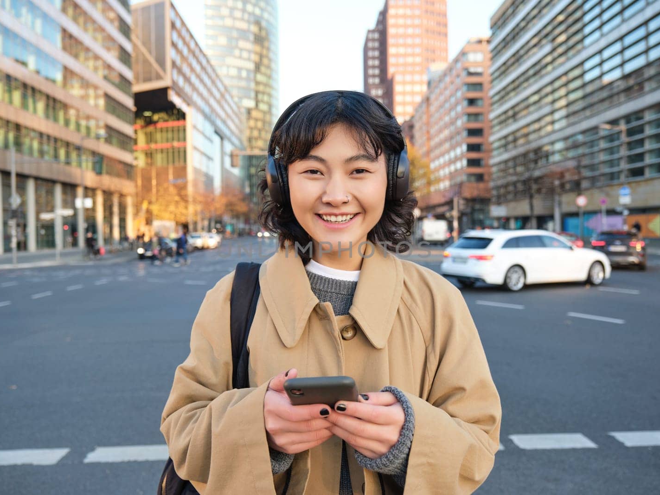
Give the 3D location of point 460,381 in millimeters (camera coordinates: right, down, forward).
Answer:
(354, 362, 1292)

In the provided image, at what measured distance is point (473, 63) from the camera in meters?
78.1

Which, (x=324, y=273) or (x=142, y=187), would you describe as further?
(x=142, y=187)

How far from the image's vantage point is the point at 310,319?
1.31 m

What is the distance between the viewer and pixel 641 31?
122ft

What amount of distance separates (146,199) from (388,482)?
47.0 m

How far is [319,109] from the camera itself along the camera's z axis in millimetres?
1317

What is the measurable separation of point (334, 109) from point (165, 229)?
46.4 meters

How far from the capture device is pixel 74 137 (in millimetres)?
39039

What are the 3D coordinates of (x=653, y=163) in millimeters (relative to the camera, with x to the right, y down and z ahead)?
(24764, -6416, 36720)

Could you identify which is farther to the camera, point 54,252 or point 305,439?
point 54,252

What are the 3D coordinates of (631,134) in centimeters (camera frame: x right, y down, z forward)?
(2463, -922, 3925)

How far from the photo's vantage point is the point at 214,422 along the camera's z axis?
3.83 ft

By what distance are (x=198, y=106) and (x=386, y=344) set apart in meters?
80.0

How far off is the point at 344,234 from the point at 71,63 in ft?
149

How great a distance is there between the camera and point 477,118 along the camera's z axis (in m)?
79.0

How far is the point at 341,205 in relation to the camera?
1332 mm

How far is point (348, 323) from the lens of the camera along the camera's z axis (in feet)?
4.26

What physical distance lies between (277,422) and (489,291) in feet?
37.5

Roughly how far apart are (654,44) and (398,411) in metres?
44.9

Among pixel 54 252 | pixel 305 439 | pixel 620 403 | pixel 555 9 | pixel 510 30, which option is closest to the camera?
pixel 305 439

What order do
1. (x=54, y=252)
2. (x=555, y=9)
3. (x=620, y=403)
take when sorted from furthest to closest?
1. (x=555, y=9)
2. (x=54, y=252)
3. (x=620, y=403)

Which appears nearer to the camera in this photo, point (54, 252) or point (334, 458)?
point (334, 458)
